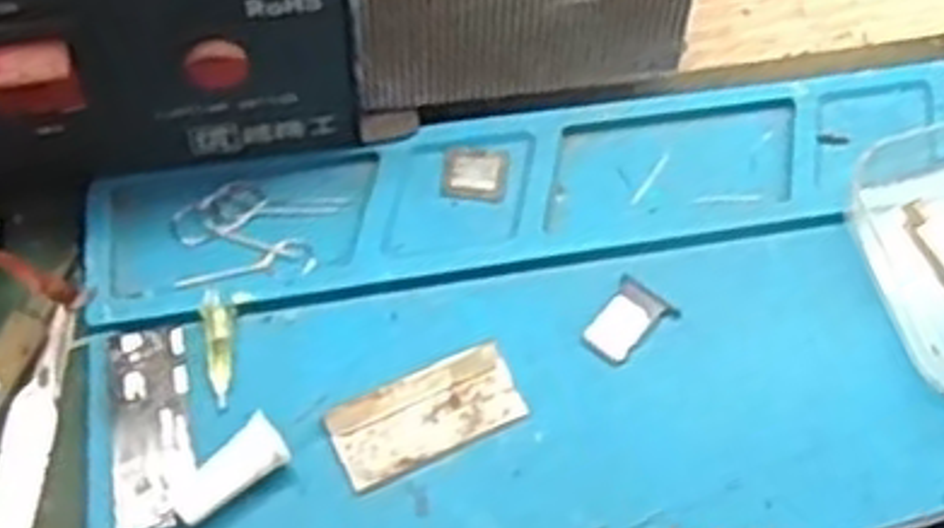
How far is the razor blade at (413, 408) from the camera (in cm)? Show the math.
Opposite edges: (336, 457), (512, 375)
True size: about 4.0 cm
Size in pixels = sqrt((512 - 336)^2 + (457 - 375)^2) = 194 px
Focal length: about 1350 px
Distance from the camera = focal length * true size / size in pixels = 1350 * 4.0 / 194 = 27.8 cm
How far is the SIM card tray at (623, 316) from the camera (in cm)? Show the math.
Opposite edges: (652, 291), (601, 358)
True size: about 1.9 cm
Size in pixels = sqrt((652 - 601)^2 + (358 - 291)^2) = 84 px
Distance from the camera = focal length * true size / size in pixels = 1350 * 1.9 / 84 = 30.5 cm
